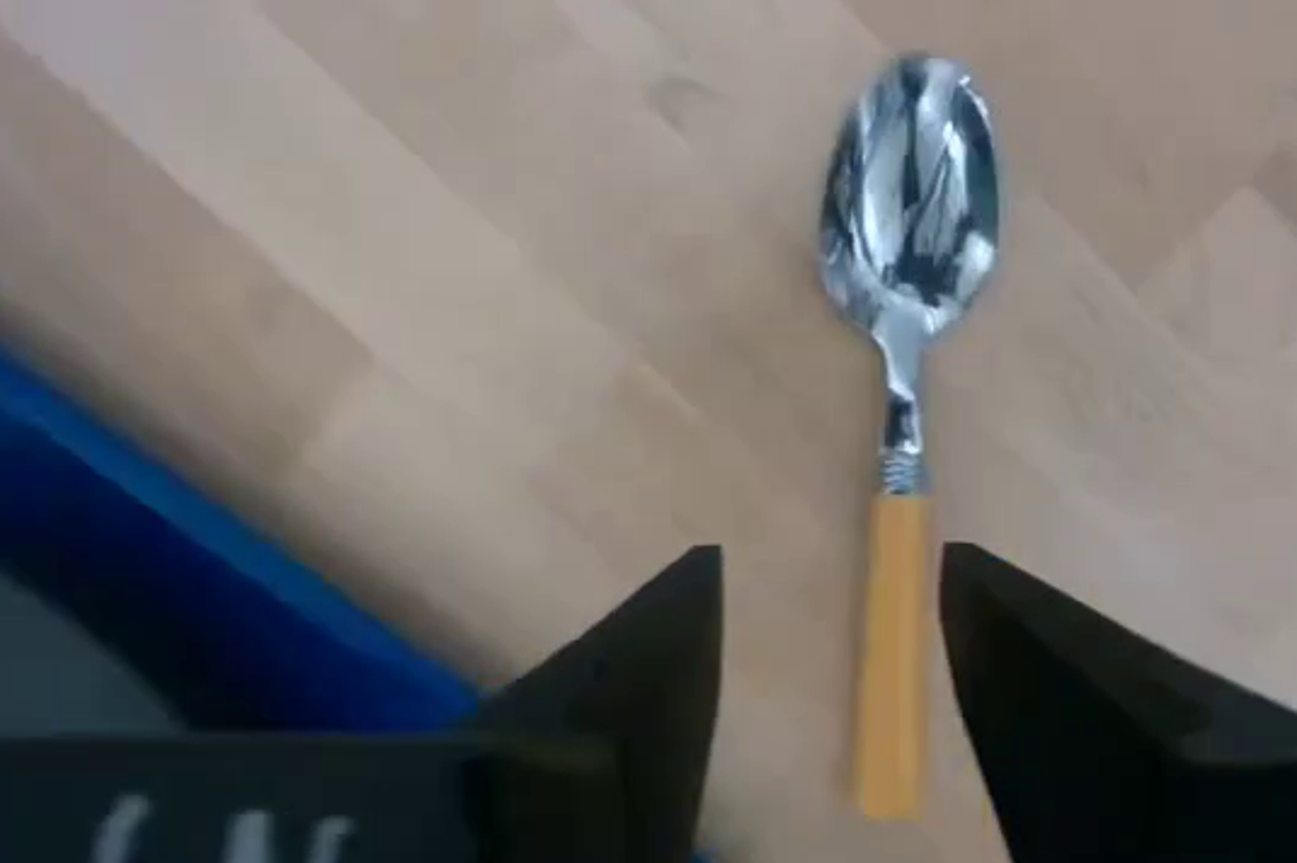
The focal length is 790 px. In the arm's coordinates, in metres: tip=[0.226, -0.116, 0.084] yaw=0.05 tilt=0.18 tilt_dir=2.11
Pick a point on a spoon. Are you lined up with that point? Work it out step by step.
Spoon: pixel (907, 364)
Going straight down, the gripper lands at: (825, 446)
Error right in the picture ≈ 0.019 m
Error up in the picture ≈ 0.021 m
Picture right, in the arm's axes = (cos(yaw), sin(yaw)) = (cos(0.05), sin(0.05)) = (0.999, 0.050)
Picture up, in the arm's axes = (-sin(yaw), cos(yaw)) = (-0.050, 0.999)
Move = error right × picture right + error up × picture up = 0.019 × (0.999, 0.050) + 0.021 × (-0.050, 0.999) = (0.018, 0.022) m
New position = tip + move = (0.226, -0.116) + (0.018, 0.022) = (0.244, -0.094) m
Distance to move = √(0.018² + 0.022²) = 0.028 m
Lined up (within 0.02 m)? 0.028 ≥ 0.02, so no
